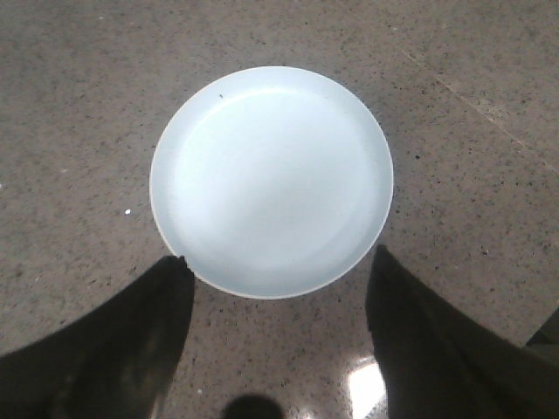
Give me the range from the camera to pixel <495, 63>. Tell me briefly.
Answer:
Approximately 350 mm.
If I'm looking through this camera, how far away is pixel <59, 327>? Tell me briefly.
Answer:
Approximately 323 mm.
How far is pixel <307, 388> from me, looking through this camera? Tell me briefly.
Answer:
I'd estimate 297 mm.
